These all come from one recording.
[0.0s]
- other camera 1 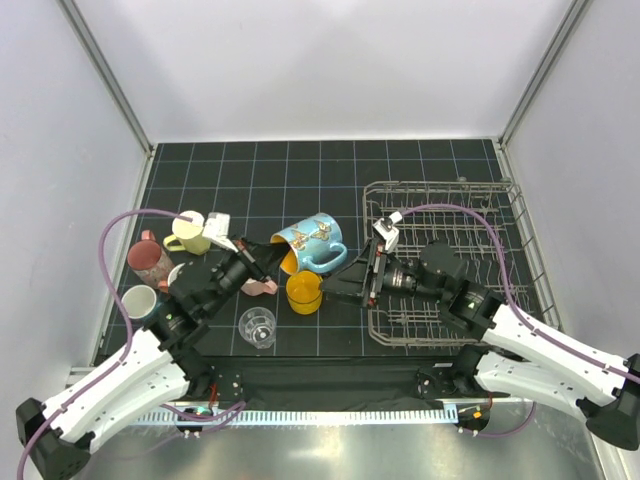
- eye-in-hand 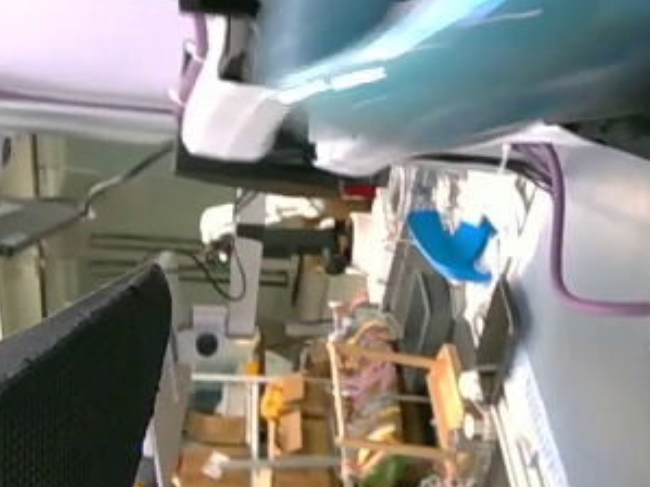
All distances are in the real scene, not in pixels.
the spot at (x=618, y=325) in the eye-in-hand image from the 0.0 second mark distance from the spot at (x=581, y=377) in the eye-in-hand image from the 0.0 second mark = 3.3 in
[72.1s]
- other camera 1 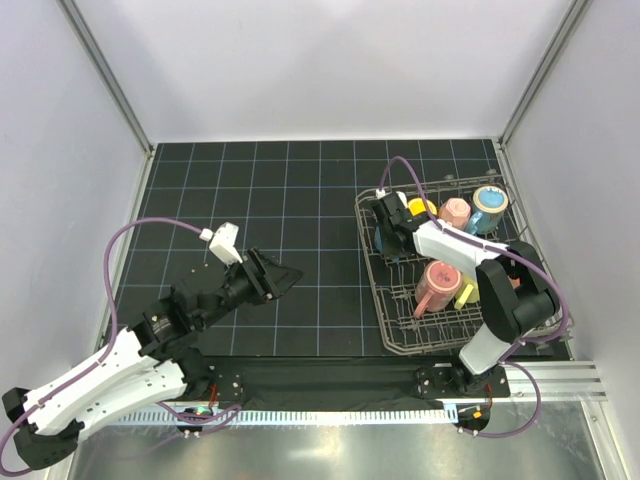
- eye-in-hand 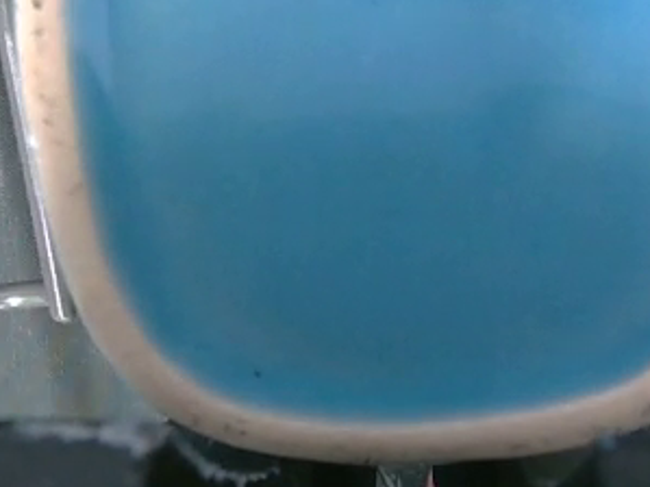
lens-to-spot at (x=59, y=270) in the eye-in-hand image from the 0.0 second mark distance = 174.6 in
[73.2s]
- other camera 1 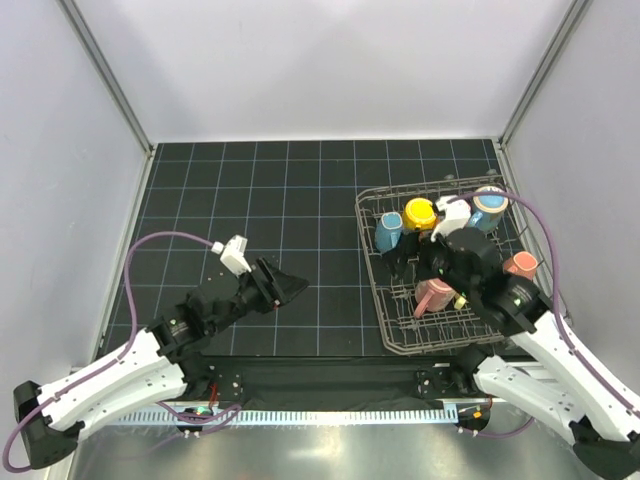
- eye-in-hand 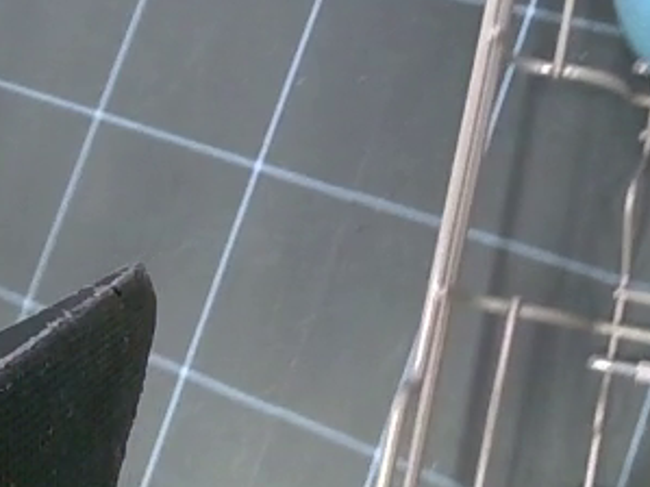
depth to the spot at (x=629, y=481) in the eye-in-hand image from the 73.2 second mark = 13.5 in
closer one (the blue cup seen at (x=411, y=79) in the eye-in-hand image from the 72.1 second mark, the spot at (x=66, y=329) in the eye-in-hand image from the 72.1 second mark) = the blue cup seen at (x=411, y=79) in the eye-in-hand image from the 72.1 second mark
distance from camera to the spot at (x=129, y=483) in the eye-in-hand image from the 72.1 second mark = 1.4 in
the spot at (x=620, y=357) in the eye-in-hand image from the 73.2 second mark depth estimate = 13.8 in
